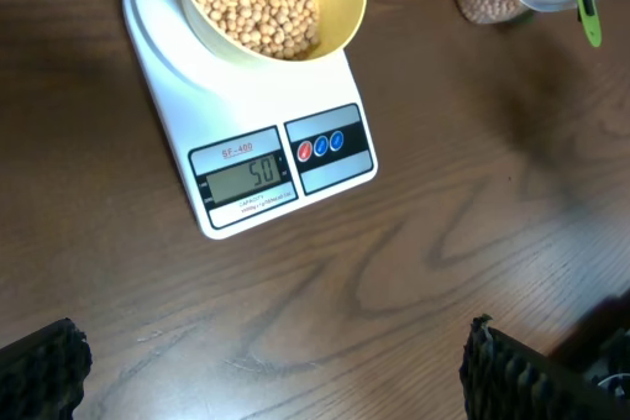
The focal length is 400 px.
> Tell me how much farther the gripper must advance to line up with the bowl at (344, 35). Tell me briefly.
Still 199 mm.
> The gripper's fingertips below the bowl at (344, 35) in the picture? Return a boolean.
True.
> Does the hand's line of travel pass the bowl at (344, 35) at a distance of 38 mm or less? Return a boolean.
false
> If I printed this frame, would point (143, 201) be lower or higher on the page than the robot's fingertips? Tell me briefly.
Point (143, 201) is higher in the frame.
